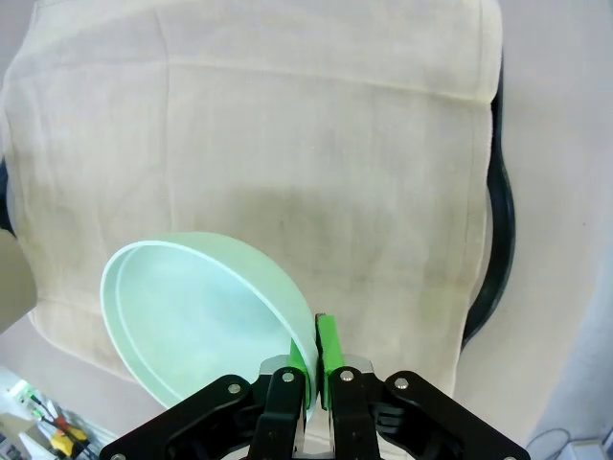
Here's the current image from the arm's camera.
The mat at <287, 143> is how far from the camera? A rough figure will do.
roughly 8 in
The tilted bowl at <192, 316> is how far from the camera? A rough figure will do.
roughly 7 in
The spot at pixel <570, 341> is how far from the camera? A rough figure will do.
roughly 8 in
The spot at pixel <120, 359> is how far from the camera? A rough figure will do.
roughly 11 in
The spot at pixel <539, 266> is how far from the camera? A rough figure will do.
roughly 7 in
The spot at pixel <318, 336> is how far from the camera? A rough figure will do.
roughly 5 in
